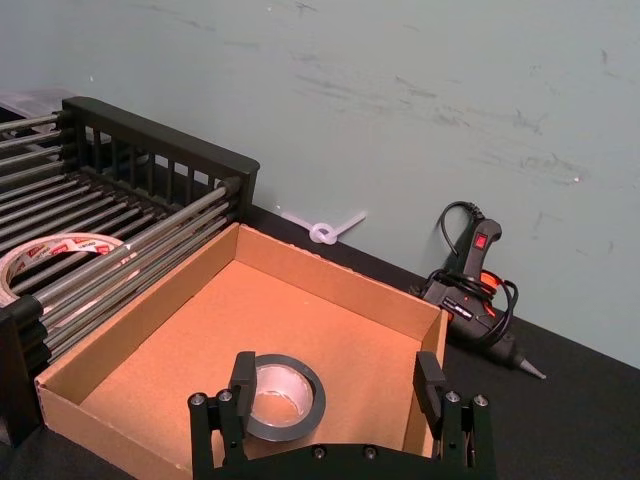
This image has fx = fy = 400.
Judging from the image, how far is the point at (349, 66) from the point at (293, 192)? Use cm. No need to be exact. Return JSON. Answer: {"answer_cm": 15}
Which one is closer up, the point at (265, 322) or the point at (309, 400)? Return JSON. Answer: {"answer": "point at (309, 400)"}
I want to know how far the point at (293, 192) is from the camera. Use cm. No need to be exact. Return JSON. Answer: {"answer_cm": 44}
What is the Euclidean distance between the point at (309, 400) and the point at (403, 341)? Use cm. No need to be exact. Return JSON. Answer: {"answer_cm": 12}
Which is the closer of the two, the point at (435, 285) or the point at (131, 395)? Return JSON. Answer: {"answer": "point at (131, 395)"}
